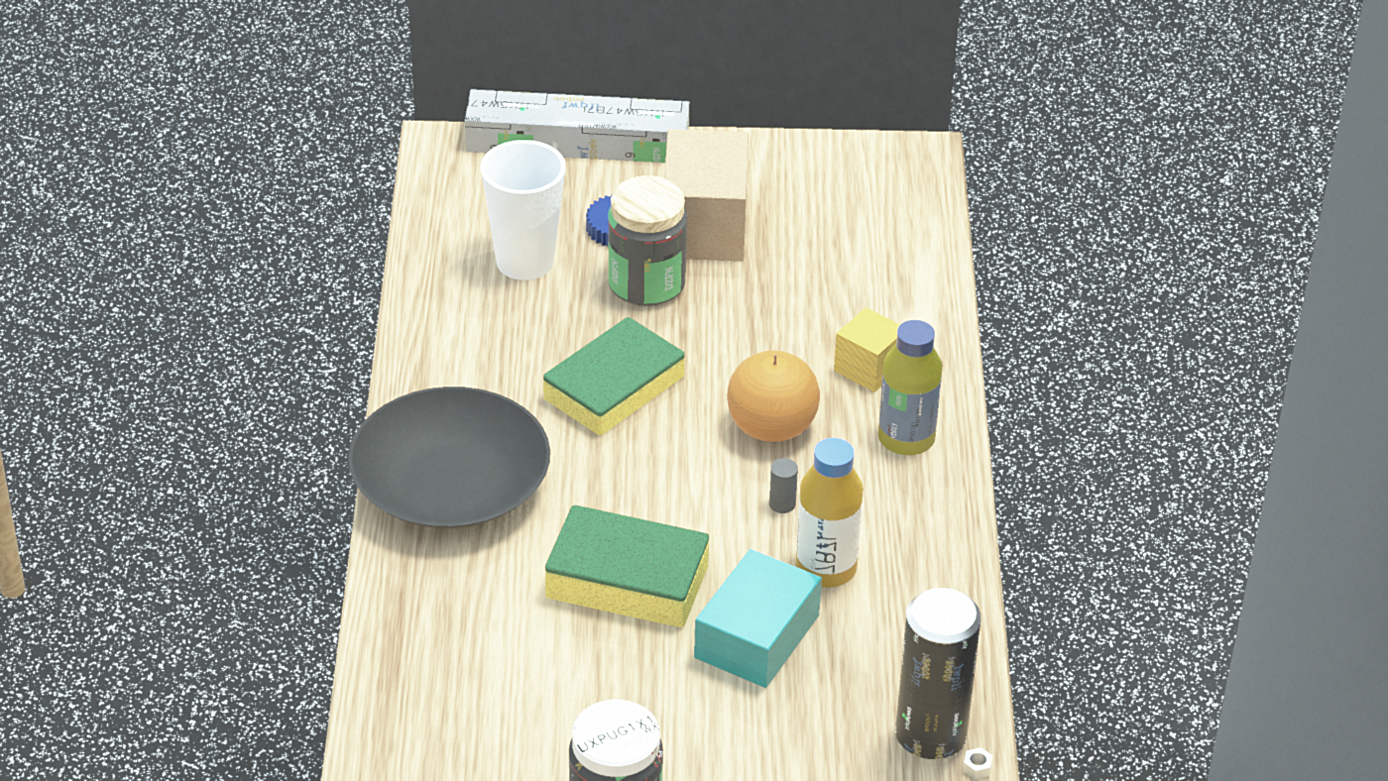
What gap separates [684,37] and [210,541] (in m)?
1.026

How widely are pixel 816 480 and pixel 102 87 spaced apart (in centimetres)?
224.2

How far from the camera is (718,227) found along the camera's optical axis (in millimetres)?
2695

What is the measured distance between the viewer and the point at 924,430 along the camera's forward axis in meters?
2.532

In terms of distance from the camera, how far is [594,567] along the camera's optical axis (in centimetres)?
239.8

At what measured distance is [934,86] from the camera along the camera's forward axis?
3079 millimetres

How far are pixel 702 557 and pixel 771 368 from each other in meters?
0.185

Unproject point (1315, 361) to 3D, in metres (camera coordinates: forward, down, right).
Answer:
(2.948, -0.027, 0.580)

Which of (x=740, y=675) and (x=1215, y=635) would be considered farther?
(x=1215, y=635)

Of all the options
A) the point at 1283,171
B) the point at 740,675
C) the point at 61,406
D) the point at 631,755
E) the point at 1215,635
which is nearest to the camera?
the point at 631,755

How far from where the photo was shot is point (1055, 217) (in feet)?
13.782

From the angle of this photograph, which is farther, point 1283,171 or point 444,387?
point 1283,171

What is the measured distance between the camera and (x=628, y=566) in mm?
2399

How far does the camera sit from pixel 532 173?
8.811 ft

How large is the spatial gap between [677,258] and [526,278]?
0.139 meters

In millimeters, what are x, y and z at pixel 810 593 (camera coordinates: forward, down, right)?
(2372, 152, 88)

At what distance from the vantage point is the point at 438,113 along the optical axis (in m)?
3.106
